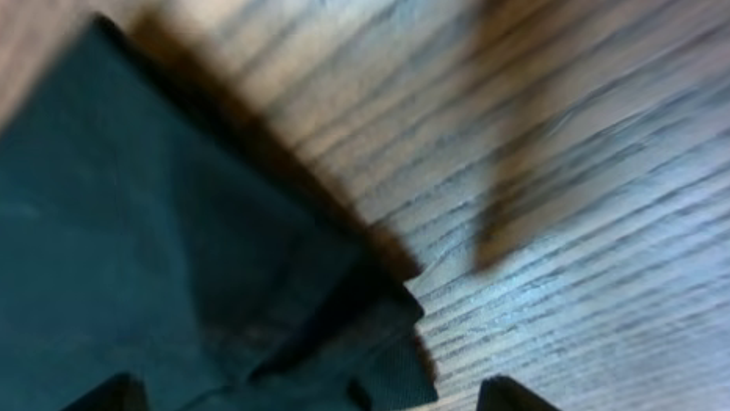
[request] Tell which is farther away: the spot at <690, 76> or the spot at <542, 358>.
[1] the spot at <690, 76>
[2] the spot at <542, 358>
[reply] 2
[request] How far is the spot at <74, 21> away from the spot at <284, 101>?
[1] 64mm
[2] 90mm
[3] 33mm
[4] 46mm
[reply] 4
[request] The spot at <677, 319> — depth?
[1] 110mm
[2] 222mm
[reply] 1
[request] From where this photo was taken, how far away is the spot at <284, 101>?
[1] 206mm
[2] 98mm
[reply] 2
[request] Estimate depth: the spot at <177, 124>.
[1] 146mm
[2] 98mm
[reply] 2
